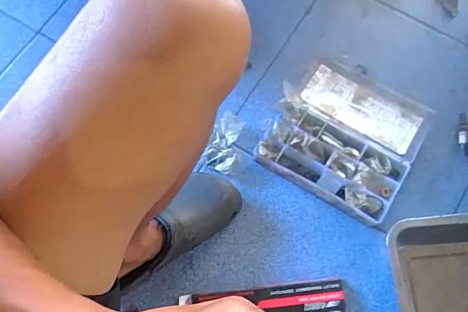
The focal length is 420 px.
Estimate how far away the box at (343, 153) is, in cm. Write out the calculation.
Opposite edges: (281, 104), (410, 169)
True size ≈ 24.4 cm
Size in pixels = sqrt((410 - 281)^2 + (169 - 104)^2) = 144 px
Distance = focal length * true size / size in pixels = 420 * 24.4 / 144 = 71.2 cm
